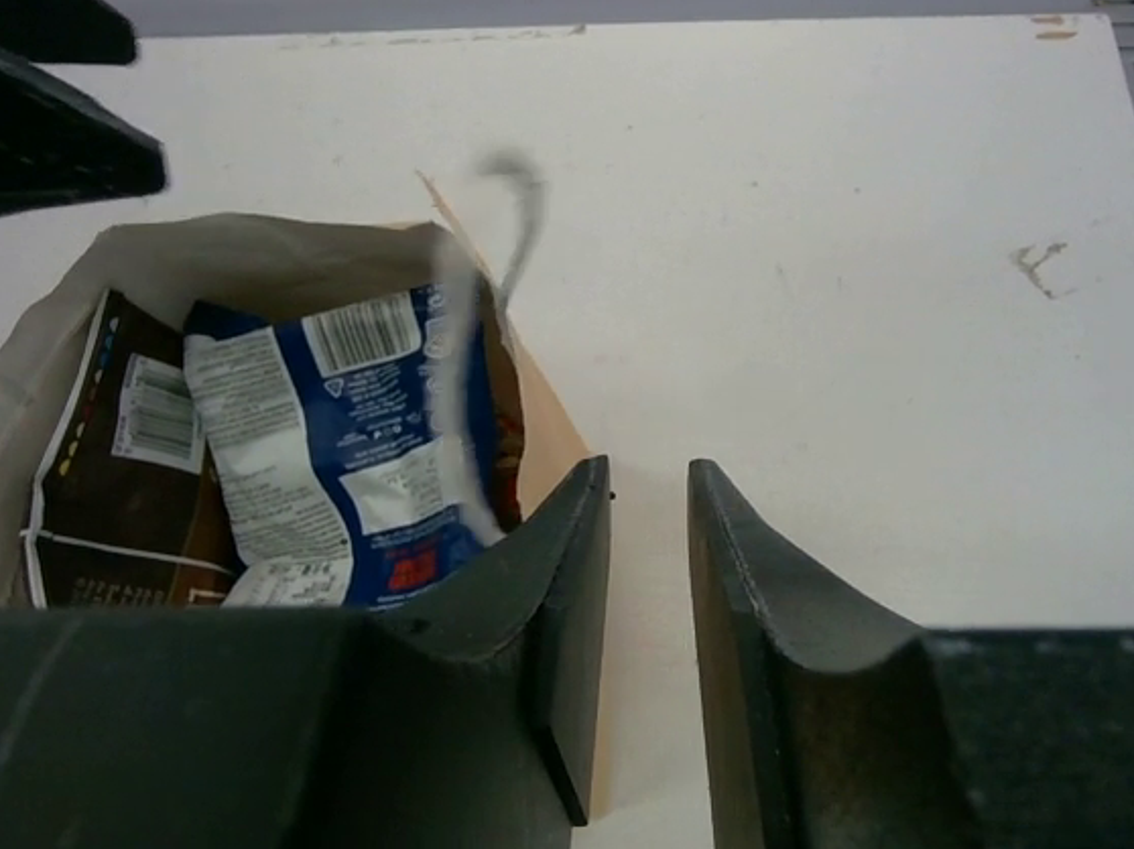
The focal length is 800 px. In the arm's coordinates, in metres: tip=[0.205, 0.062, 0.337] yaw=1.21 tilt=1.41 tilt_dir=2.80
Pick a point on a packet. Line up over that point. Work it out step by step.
Packet: at (124, 531)
Going straight down, the gripper lands at: (719, 725)
Gap right in the picture ≈ -0.202 m
Gap up in the picture ≈ 0.038 m
Picture right, in the arm's axes = (cos(yaw), sin(yaw)) = (cos(1.21), sin(1.21)) = (0.353, 0.936)
Picture up, in the arm's axes = (-sin(yaw), cos(yaw)) = (-0.936, 0.353)
Move = gap right · picture right + gap up · picture up = -0.202 · (0.353, 0.936) + 0.038 · (-0.936, 0.353) = (-0.107, -0.176) m
Goal = tip + move = (0.205, 0.062) + (-0.107, -0.176) = (0.098, -0.114) m
Length of the move = √((-0.107)² + (-0.176)²) = 0.206 m
Already lined up (within 0.02 m)? 0.206 ≥ 0.02, so no
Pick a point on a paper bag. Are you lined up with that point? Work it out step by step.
Paper bag: at (265, 267)
Going straight down, the gripper lands at: (719, 725)
Gap right in the picture ≈ -0.156 m
Gap up in the picture ≈ 0.129 m
Picture right, in the arm's axes = (cos(yaw), sin(yaw)) = (cos(1.21), sin(1.21)) = (0.353, 0.936)
Picture up, in the arm's axes = (-sin(yaw), cos(yaw)) = (-0.936, 0.353)
Move = gap right · picture right + gap up · picture up = -0.156 · (0.353, 0.936) + 0.129 · (-0.936, 0.353) = (-0.176, -0.100) m
Goal = tip + move = (0.205, 0.062) + (-0.176, -0.100) = (0.029, -0.038) m
Length of the move = √((-0.176)² + (-0.100)²) = 0.202 m
Lined up (within 0.02 m)? 0.202 ≥ 0.02, so no
